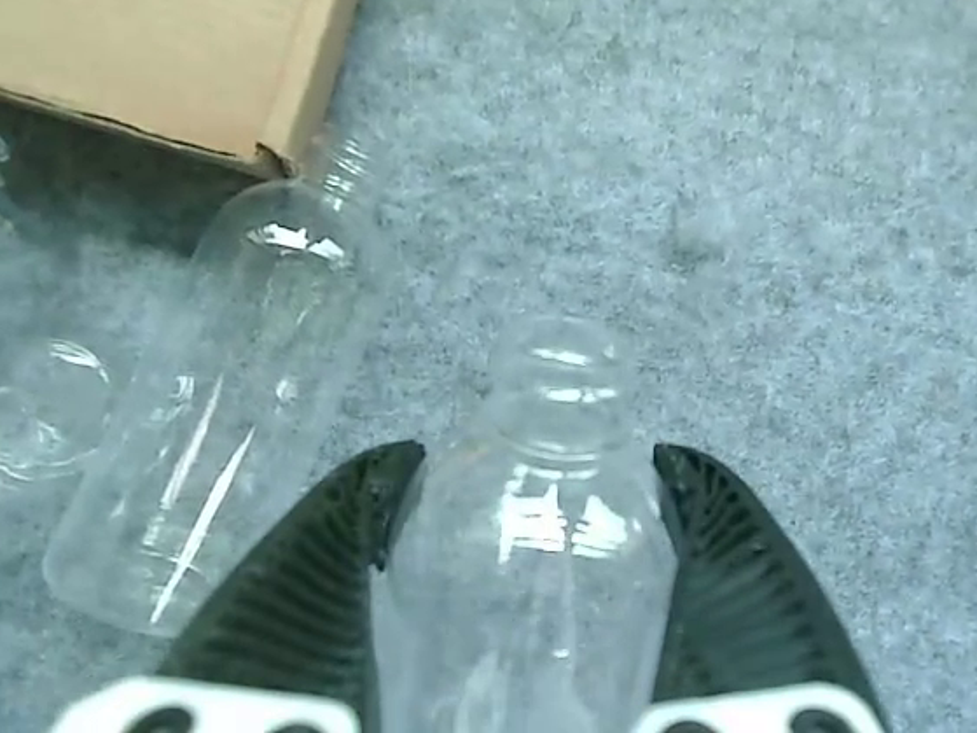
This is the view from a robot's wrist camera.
Measured across, the bottle at (219, 422) comes to 4.5cm.
Going straight from the brown cardboard box at (180, 20) to the bottle at (219, 422) covers 9.7cm.
Measured along its longest side, the bottle at (219, 422) is about 12.7cm.
